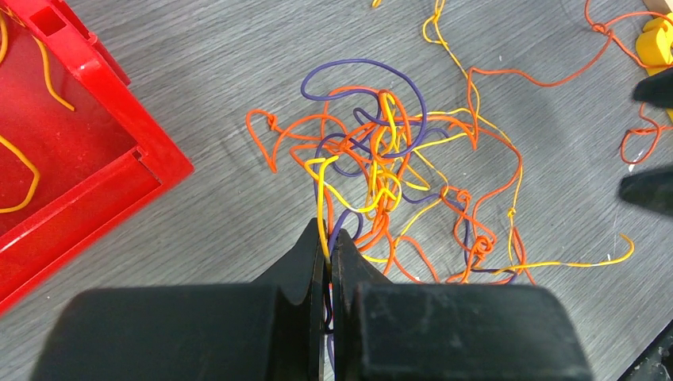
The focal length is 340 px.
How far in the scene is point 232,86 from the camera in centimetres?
19.4

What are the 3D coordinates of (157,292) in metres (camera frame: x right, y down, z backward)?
(-0.018, 0.010, -0.034)

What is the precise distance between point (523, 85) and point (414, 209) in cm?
13.3

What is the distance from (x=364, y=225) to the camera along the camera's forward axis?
219 mm

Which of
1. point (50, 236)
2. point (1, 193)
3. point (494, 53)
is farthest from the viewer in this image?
point (494, 53)

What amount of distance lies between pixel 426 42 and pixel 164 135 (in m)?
0.180

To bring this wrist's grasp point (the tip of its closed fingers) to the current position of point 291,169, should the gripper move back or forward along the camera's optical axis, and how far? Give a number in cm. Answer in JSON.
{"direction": "forward", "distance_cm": 5.6}

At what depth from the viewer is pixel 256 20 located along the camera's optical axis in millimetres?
198

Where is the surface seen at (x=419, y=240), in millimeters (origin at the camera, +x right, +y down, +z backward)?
(56, 33, -233)

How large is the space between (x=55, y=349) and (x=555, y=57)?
333 mm

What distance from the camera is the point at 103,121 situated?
0.173m

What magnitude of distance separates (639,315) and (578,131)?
0.578 feet

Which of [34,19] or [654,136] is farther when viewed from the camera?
[654,136]

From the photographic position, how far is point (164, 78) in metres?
0.184

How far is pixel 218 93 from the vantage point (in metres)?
0.192

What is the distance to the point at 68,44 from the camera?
10.5 cm

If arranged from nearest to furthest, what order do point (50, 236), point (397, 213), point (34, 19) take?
point (34, 19) < point (50, 236) < point (397, 213)

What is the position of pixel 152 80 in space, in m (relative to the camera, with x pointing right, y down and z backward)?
(-0.098, -0.059, -0.182)

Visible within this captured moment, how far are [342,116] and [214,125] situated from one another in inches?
3.00

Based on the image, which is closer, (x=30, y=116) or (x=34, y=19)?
(x=34, y=19)

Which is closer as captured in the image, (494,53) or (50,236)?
(50,236)

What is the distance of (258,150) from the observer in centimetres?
19.9

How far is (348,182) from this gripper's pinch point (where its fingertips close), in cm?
7.2

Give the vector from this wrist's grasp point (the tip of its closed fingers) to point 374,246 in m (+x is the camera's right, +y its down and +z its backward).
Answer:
(0.028, 0.017, -0.073)

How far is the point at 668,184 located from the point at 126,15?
265 mm

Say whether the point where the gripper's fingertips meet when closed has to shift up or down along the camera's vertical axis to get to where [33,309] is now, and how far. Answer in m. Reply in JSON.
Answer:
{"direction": "down", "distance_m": 0.040}

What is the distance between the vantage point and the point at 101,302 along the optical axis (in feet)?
0.109
